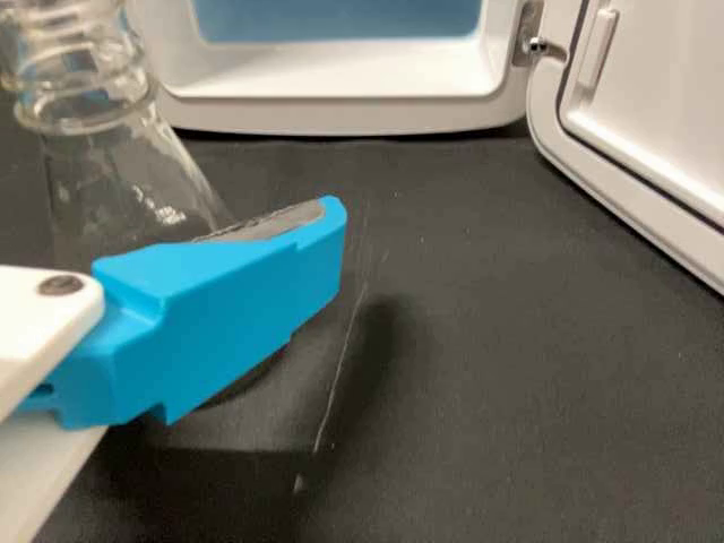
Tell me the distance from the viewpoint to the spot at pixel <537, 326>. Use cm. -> About 21.2 cm
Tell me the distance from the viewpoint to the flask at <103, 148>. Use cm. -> About 12.8 cm
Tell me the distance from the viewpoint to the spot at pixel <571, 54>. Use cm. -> About 25.0 cm
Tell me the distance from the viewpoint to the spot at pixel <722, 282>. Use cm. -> About 21.2 cm
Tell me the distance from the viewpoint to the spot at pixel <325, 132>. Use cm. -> About 32.4 cm
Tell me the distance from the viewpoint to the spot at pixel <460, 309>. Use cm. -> About 22.0 cm
